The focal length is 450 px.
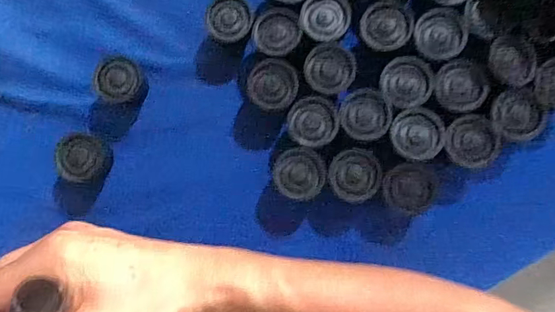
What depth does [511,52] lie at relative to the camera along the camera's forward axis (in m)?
0.311

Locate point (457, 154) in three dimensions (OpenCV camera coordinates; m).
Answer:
(0.120, -0.002, 0.312)

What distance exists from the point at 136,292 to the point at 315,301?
102mm

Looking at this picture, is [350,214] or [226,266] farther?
[350,214]

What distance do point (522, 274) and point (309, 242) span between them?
96.5cm

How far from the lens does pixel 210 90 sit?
0.344 m

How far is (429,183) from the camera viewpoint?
1.026 ft

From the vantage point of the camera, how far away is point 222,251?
27.6 cm

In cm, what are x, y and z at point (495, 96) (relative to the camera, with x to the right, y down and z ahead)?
(14.6, -4.1, 31.2)

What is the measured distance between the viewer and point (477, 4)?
313mm

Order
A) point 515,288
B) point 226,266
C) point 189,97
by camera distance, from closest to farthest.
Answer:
point 226,266 → point 189,97 → point 515,288

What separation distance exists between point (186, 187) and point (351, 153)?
0.130m

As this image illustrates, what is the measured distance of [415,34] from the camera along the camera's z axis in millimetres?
314

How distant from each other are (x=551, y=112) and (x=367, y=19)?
138 mm

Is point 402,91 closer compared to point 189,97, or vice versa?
point 402,91

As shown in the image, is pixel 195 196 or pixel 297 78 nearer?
pixel 297 78

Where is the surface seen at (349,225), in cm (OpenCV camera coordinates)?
(4.9, 4.8, 32.1)

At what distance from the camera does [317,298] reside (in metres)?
0.269

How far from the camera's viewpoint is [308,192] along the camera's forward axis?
31.3cm

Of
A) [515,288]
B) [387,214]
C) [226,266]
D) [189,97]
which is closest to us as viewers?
[226,266]

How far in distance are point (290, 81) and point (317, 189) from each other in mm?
77

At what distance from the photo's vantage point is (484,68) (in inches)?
12.31

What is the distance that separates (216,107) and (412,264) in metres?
0.181
